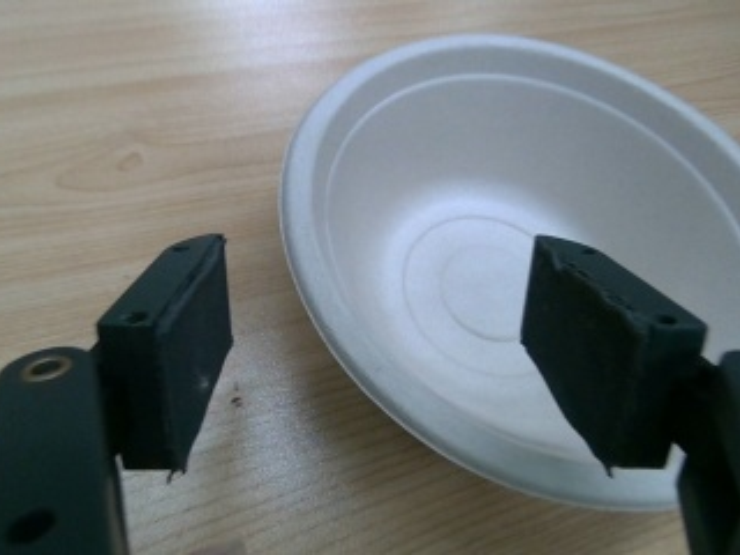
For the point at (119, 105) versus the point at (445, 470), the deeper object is the point at (119, 105).
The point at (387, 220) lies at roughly 16.8 cm from the camera.
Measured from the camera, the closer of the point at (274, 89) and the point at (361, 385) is the point at (361, 385).
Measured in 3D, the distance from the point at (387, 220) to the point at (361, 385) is 8.0 cm.
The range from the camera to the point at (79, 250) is 14.7 cm.
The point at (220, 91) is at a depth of 18.8 cm.
